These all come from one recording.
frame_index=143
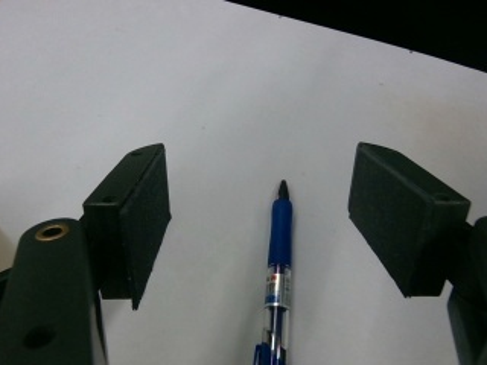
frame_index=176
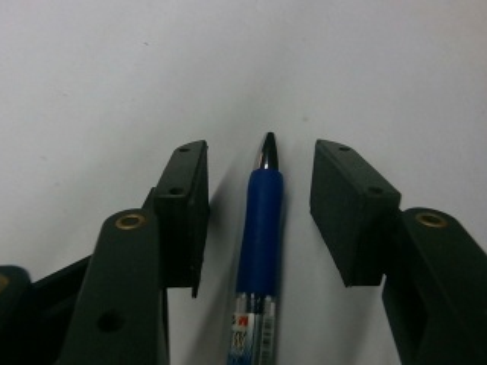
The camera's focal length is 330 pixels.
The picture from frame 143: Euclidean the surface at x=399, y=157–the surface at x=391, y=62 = 21.6 cm
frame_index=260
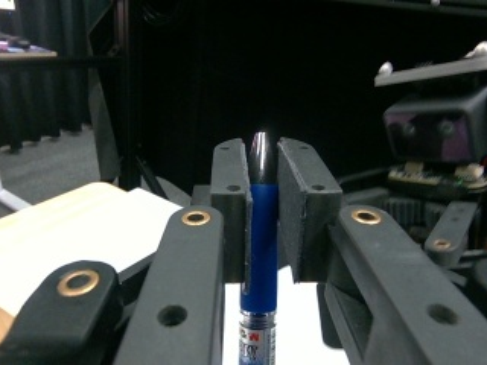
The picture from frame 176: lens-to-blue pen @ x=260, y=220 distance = 10.1 cm
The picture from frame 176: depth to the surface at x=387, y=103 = 12.7 cm
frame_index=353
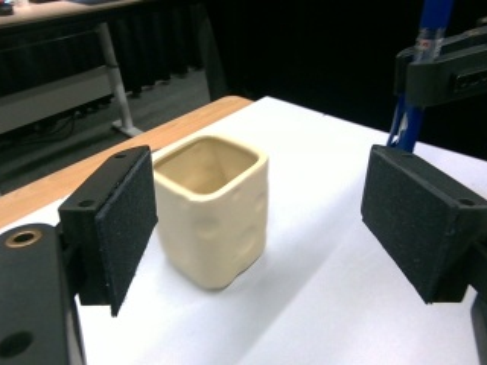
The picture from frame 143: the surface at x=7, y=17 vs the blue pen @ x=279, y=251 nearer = The blue pen @ x=279, y=251
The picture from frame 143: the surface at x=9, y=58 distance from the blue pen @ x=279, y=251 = 26.9 cm
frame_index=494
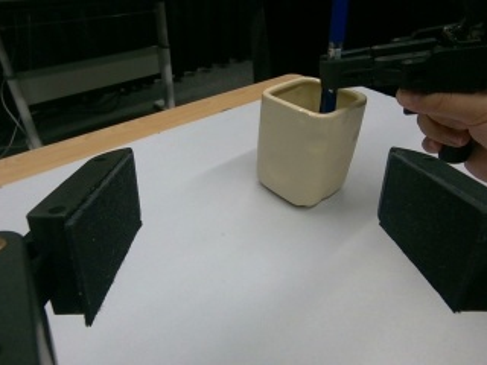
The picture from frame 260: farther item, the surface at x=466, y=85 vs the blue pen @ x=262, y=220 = The surface at x=466, y=85
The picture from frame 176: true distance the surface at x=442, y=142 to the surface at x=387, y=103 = 2.4 cm
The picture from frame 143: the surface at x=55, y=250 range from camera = 6.5 cm
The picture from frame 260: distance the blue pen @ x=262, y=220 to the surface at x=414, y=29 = 88.2 cm
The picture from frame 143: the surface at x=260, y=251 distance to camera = 17.1 cm
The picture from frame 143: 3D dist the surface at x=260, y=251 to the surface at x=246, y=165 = 5.8 cm
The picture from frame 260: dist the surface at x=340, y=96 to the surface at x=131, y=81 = 80.0 cm
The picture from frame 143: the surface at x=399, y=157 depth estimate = 9.6 cm
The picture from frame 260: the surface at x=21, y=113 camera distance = 198.1 cm
